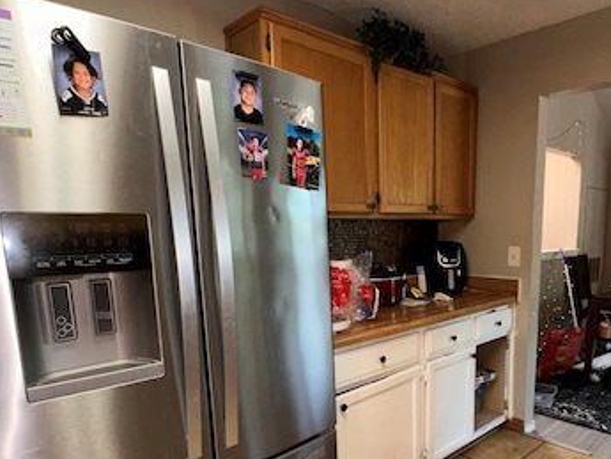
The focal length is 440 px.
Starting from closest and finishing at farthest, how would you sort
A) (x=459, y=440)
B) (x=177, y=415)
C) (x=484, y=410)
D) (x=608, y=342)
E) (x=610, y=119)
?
1. (x=177, y=415)
2. (x=459, y=440)
3. (x=484, y=410)
4. (x=608, y=342)
5. (x=610, y=119)

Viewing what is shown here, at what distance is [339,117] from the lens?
211cm

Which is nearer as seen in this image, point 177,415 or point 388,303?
point 177,415

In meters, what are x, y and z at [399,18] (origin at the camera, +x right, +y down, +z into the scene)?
(0.52, -1.07, 2.46)

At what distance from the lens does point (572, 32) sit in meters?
2.28

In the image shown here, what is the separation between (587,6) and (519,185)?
90 centimetres

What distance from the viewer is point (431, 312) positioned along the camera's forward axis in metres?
2.05

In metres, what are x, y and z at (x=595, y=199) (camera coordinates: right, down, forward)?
(3.24, -0.35, 4.49)

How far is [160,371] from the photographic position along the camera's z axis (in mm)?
1097

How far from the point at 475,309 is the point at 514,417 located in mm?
925

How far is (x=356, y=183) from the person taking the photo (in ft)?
7.08

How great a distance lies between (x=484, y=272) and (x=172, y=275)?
212cm

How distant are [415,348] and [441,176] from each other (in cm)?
109

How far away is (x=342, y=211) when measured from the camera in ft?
6.89

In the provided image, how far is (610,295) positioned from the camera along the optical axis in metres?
3.07

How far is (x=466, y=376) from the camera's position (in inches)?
85.3

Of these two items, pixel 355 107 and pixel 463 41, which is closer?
pixel 355 107

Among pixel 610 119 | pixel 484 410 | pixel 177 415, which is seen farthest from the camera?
pixel 610 119

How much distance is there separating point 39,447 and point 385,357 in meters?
1.20

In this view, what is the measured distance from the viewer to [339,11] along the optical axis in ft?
7.99

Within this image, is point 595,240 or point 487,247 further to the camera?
point 595,240

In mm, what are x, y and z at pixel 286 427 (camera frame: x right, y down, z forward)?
(-54, 611, 1305)

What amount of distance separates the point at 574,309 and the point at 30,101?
3.88m
